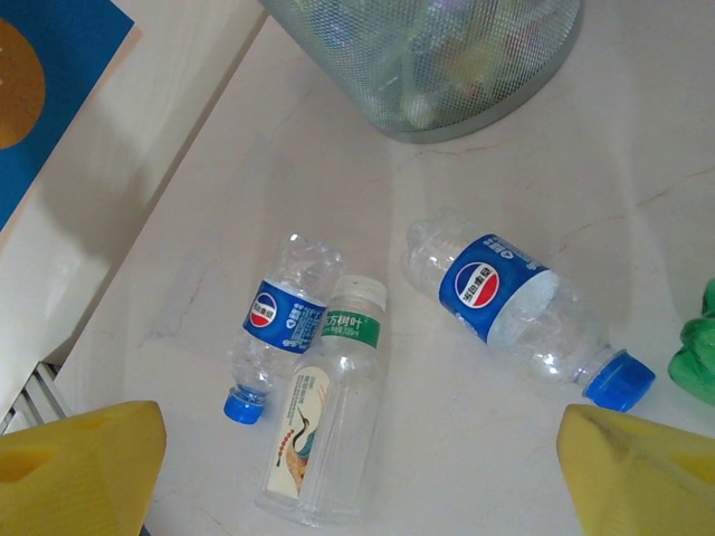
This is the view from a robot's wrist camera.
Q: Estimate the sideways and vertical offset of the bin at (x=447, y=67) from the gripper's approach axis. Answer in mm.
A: Right by 60 millimeters, then up by 60 millimeters.
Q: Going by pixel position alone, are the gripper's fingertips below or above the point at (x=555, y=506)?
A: Above.
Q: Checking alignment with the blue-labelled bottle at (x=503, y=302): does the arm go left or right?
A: Right.
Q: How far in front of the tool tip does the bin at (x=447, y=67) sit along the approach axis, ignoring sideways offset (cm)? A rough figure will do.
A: About 27 centimeters.
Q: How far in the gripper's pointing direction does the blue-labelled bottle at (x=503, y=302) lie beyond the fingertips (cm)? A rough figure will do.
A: About 14 centimeters.
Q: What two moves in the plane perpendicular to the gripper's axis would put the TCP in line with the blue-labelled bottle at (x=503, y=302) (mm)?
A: Right by 77 millimeters, then down by 51 millimeters.
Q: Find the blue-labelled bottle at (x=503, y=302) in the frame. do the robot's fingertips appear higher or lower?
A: Lower.
